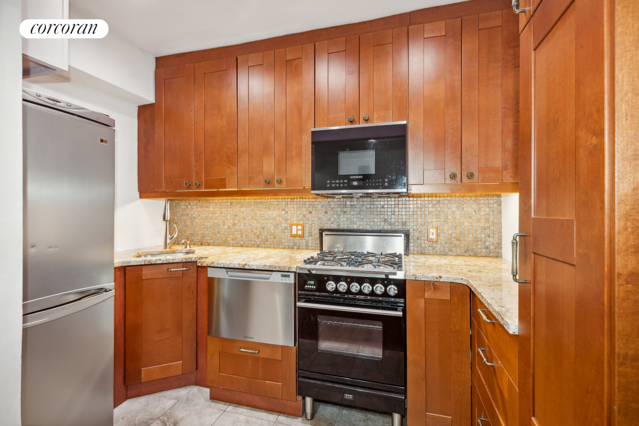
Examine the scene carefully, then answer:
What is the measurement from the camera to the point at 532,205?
75cm

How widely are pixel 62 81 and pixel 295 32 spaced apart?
5.53ft

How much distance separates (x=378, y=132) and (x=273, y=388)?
1.80 m

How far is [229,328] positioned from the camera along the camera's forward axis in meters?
1.81

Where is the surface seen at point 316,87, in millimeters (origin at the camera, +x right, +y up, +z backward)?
(-23, 922, -2004)

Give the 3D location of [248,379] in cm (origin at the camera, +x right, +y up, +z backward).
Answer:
(-47, -109, -179)

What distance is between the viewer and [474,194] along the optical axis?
79.0 inches

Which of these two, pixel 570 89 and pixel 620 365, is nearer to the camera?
pixel 620 365

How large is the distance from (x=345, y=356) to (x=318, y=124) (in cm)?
156

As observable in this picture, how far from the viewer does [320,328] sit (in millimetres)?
1677

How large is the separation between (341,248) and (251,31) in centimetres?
179

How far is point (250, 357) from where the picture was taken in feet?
5.86

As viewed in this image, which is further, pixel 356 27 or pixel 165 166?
pixel 165 166

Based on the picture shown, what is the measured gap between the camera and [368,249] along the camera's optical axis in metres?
2.15

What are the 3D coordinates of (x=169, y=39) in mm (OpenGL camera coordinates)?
(-1178, 1362, -2141)

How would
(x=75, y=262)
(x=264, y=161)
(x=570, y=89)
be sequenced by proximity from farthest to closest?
(x=264, y=161) > (x=75, y=262) > (x=570, y=89)

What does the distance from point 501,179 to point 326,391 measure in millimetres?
1684

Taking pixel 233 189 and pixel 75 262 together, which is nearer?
pixel 75 262

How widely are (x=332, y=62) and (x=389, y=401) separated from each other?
87.4 inches

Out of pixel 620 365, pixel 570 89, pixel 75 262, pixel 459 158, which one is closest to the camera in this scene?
pixel 620 365

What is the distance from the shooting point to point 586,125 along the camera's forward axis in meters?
0.51

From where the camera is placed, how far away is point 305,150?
2.02 meters

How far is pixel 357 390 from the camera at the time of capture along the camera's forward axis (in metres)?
1.60
